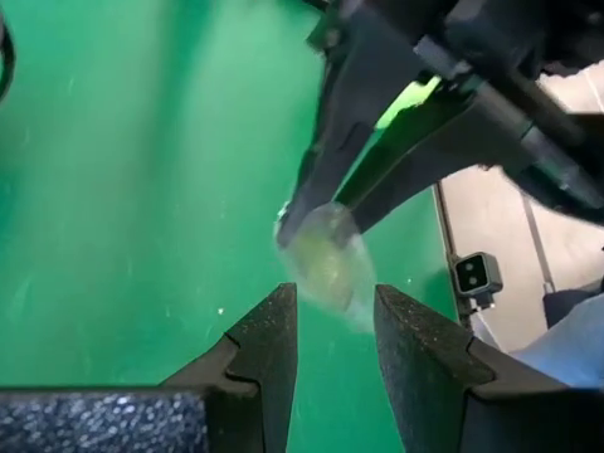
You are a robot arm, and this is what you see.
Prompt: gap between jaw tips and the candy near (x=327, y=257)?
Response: Estimated at 20 millimeters.

